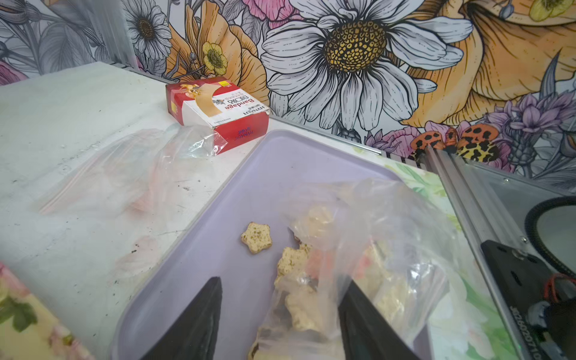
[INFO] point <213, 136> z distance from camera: 27cm
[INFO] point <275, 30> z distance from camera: 39cm
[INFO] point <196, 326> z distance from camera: 7cm
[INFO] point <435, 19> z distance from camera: 32cm
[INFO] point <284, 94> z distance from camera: 45cm
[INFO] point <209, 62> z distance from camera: 46cm
